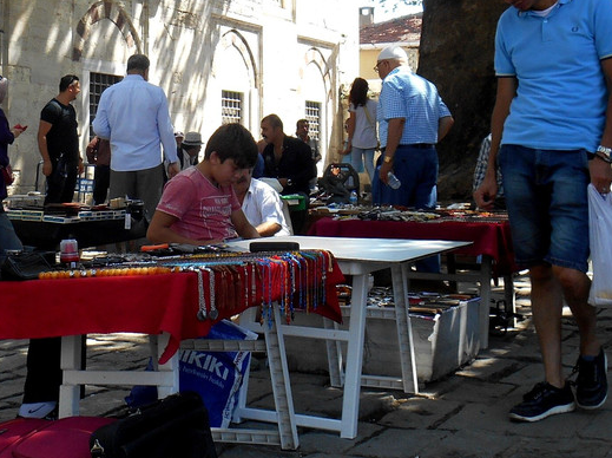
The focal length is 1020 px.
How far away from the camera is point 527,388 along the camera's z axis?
5.08 m

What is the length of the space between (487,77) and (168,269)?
687 centimetres

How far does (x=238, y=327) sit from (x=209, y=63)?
17.0m

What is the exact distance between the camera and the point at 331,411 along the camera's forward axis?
4.57 m

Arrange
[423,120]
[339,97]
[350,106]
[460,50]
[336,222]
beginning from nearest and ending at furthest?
[336,222]
[423,120]
[460,50]
[350,106]
[339,97]

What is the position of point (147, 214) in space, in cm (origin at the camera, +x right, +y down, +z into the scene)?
(-137, -13, 876)

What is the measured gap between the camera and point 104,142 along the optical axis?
1058cm

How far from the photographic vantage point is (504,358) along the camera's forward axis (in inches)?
231

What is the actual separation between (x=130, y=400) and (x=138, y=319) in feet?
3.53

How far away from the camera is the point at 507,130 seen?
4.55m

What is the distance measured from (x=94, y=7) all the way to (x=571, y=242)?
47.2 feet

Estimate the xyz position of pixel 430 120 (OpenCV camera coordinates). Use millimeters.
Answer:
(938, -818, 7737)

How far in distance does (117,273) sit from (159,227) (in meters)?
1.24

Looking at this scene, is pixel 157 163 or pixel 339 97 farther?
pixel 339 97

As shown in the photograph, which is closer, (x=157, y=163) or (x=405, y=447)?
(x=405, y=447)

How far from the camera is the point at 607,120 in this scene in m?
4.43

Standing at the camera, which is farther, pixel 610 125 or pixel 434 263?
pixel 434 263

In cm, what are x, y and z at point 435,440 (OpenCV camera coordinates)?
(50, 82, 410)

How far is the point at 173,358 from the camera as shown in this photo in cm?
351

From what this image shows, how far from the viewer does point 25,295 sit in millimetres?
3205

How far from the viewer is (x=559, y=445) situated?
4.03 metres

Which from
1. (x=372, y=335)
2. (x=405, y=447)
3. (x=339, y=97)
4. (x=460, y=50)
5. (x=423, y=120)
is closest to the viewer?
(x=405, y=447)

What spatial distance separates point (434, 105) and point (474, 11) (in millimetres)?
2400
